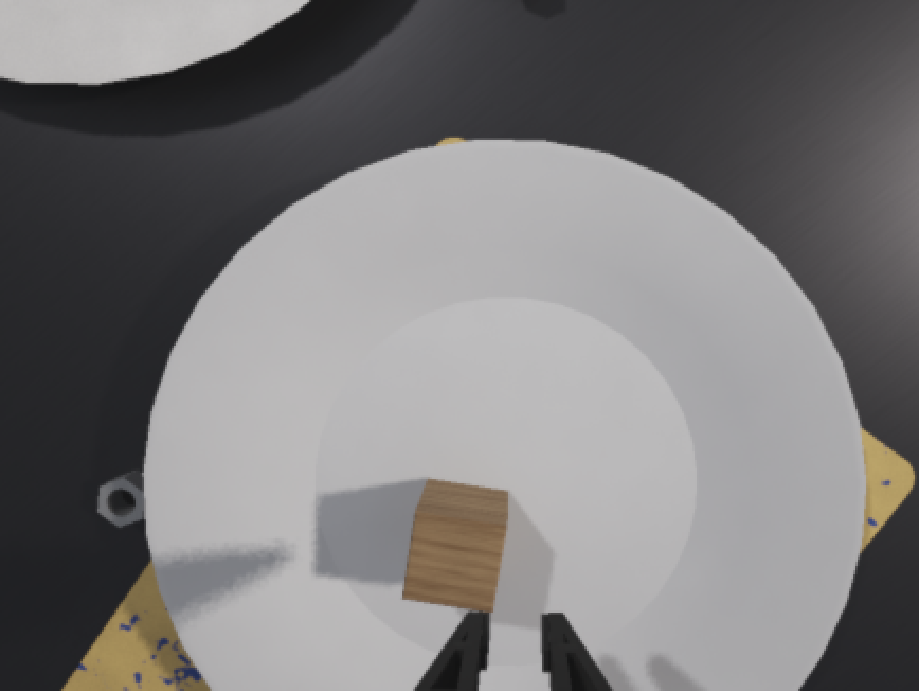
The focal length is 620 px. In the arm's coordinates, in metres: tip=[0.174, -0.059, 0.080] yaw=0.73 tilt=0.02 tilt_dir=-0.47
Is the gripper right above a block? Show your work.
Block: at (456, 545)
Going straight down, the gripper lands at: (516, 504)
Error right in the image ≈ -0.018 m
Error up in the image ≈ -0.001 m
Image right, in the arm's axes = (cos(yaw), sin(yaw)) = (cos(0.73), sin(0.73)) = (0.745, 0.667)
Image up, in the arm's axes = (-sin(yaw), cos(yaw)) = (-0.667, 0.745)
Move = error right × image right + error up × image up = -0.018 × (0.745, 0.667) + (-0.001) × (-0.667, 0.745) = (-0.013, -0.013) m
New position = tip + move = (0.174, -0.059) + (-0.013, -0.013) = (0.161, -0.072) m
Distance to move = √((-0.013)² + (-0.013)²) = 0.018 m
Lined up (within 0.02 m)? 0.018 < 0.02, so yes
